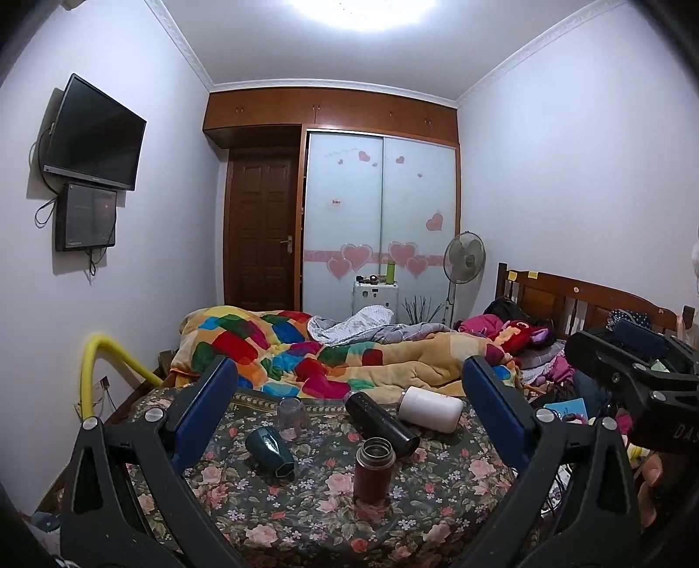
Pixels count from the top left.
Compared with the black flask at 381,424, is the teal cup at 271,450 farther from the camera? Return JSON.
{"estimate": false}
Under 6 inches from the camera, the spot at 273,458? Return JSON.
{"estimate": false}
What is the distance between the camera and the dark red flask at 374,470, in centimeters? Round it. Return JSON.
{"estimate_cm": 31}
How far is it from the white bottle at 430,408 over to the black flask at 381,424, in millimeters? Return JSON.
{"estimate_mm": 113}
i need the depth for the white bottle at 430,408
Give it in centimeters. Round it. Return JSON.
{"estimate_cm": 51}
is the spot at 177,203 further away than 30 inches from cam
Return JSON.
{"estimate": true}
